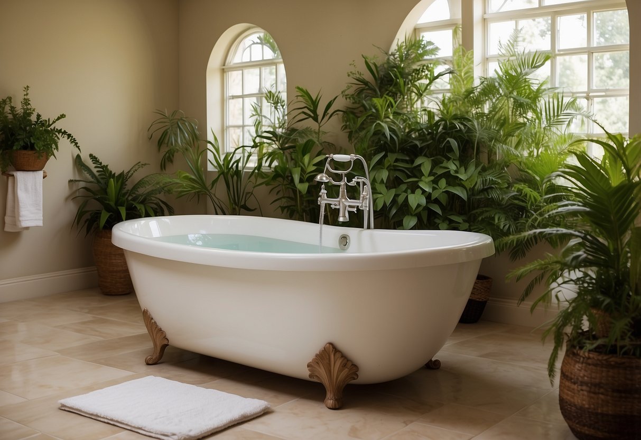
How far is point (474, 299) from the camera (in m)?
4.13
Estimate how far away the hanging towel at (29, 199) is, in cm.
466.0
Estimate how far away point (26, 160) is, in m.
4.59
